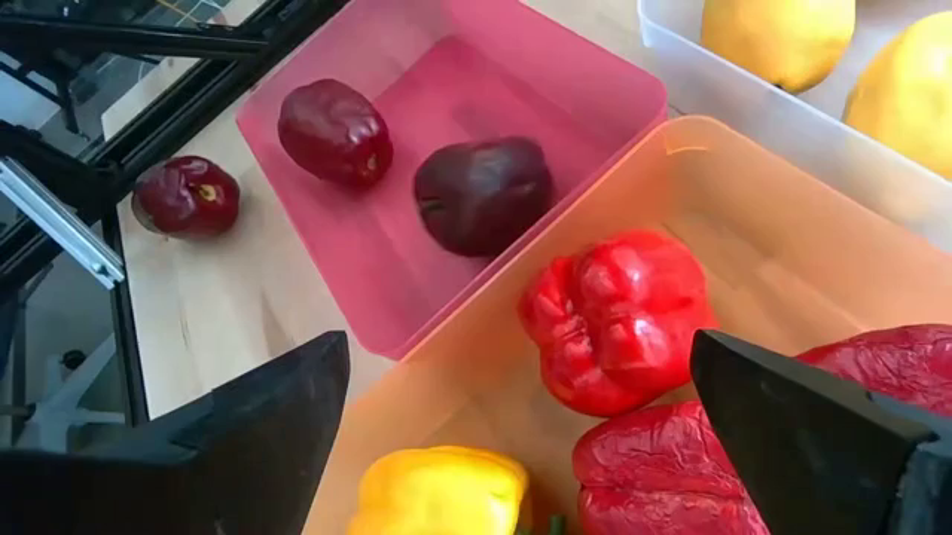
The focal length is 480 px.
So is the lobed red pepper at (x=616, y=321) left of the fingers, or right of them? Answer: right
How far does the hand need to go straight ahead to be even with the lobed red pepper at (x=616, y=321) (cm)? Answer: 5.9
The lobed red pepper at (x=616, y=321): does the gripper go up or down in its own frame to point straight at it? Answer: down
